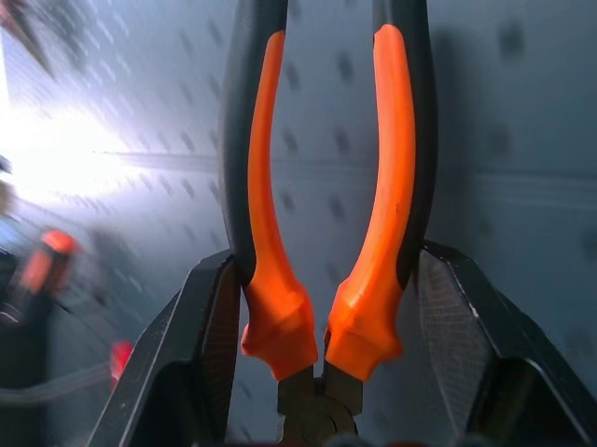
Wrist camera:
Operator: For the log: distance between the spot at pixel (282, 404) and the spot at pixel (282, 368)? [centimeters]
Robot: 0.9 cm.
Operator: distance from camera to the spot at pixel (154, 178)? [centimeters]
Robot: 21.8 cm.
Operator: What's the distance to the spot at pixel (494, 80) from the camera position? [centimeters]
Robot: 9.8 cm.
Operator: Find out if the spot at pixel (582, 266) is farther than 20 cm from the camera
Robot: No.
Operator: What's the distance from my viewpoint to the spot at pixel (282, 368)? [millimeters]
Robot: 89 mm.
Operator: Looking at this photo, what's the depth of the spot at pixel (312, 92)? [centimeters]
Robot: 13.8 cm.
